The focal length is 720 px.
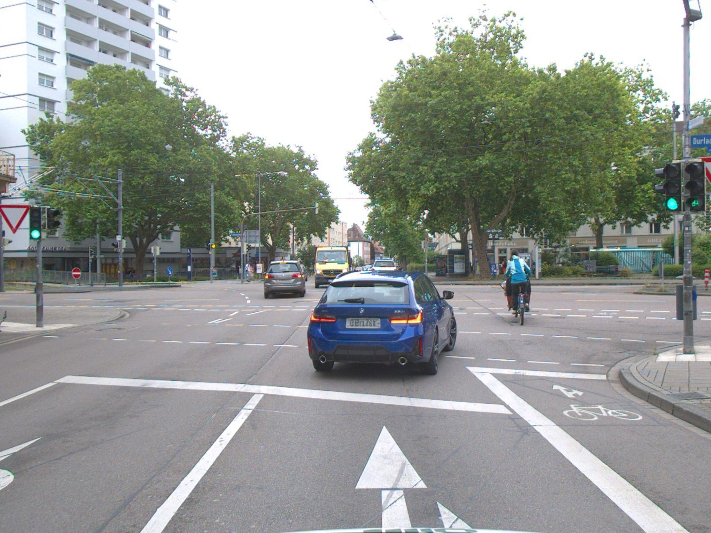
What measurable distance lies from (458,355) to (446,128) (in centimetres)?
4135

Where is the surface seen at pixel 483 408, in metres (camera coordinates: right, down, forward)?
(1.40, 1.48, 7.79)

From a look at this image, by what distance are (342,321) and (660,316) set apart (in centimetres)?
1250

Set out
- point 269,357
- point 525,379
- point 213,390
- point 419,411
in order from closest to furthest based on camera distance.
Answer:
point 419,411, point 213,390, point 525,379, point 269,357

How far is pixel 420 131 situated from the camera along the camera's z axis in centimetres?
5243

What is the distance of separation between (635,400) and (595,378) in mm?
1681

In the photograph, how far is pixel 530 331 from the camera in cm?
1613

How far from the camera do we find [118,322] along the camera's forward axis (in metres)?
22.0

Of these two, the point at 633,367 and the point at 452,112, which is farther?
the point at 452,112

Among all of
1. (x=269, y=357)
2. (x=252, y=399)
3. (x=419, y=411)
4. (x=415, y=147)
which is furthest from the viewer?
(x=415, y=147)

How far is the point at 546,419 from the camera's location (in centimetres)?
723

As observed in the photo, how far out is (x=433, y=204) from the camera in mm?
74193

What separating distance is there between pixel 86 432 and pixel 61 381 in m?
3.67

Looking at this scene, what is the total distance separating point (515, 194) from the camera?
5850 cm

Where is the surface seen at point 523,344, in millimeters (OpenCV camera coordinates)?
(3254, 1445, 13813)

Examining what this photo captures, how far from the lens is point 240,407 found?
26.4 ft

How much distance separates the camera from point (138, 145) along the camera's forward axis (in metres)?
69.6

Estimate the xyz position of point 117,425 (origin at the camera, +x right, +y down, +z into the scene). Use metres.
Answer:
(-2.36, 1.50, 7.22)

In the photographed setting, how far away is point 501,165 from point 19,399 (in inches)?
1859

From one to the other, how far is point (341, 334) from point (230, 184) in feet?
229

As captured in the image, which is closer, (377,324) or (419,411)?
(419,411)

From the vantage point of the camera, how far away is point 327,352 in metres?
9.48
